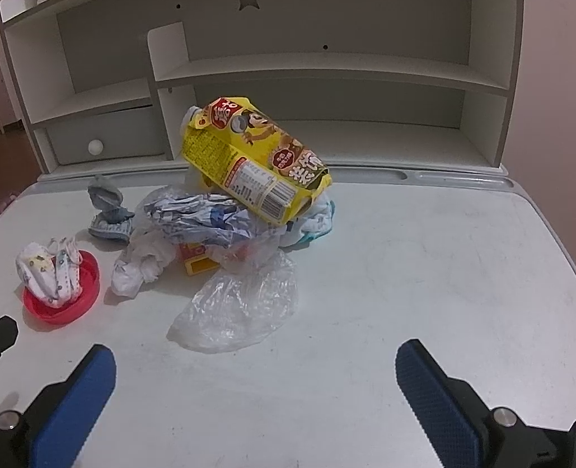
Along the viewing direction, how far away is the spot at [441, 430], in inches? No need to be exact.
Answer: Roughly 3 in.
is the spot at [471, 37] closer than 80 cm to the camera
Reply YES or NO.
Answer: YES.
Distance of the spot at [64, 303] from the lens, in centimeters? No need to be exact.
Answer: Roughly 26 cm.
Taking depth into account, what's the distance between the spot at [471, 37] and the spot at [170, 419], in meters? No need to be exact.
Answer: Roughly 0.65 m.
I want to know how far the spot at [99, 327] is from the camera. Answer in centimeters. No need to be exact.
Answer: Roughly 26 cm.
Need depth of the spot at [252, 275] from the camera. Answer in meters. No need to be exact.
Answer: Roughly 0.27 m.
